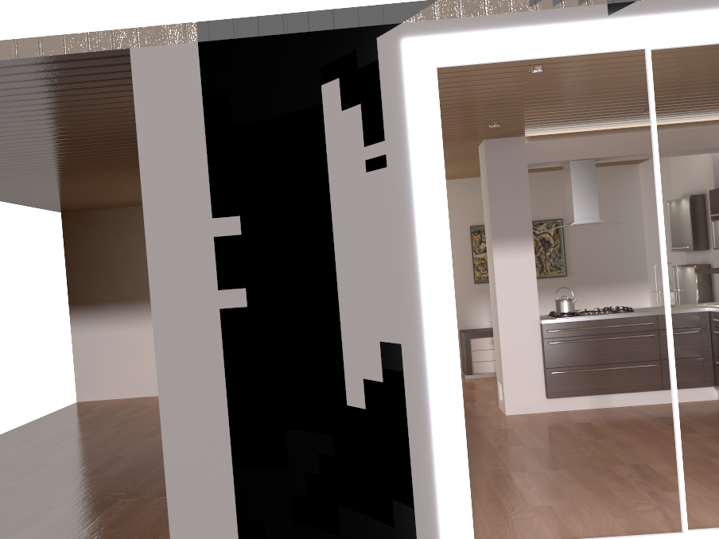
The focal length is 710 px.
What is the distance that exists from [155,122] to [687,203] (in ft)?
20.1

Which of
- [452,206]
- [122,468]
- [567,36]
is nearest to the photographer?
[567,36]

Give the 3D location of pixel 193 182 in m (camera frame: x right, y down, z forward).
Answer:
(-0.82, -0.43, 3.50)

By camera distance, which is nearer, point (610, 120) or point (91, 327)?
point (610, 120)

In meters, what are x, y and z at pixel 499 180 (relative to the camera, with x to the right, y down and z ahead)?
(1.36, -0.87, 6.89)

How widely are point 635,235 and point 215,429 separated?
7.82 metres

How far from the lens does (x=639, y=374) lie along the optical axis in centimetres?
676

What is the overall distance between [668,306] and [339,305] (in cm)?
161

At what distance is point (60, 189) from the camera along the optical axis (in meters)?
7.88

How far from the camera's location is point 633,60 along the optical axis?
450 cm

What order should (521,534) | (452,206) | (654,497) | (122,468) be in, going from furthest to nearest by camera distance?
1. (452,206)
2. (122,468)
3. (654,497)
4. (521,534)

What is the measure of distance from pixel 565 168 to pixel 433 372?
4.31m

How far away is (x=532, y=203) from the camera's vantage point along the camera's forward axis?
9795mm

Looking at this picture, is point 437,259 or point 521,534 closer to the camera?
point 437,259

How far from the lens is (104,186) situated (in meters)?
7.91

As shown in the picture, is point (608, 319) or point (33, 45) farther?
point (608, 319)

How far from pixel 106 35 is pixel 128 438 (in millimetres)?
4817

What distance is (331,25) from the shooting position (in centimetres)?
349

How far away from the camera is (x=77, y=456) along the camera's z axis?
6.56 m

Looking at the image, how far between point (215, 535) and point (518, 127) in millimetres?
4474

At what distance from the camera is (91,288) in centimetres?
999

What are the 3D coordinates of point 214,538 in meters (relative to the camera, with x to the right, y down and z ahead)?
(-0.72, 1.34, 3.49)

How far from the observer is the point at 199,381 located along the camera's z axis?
11.5 feet
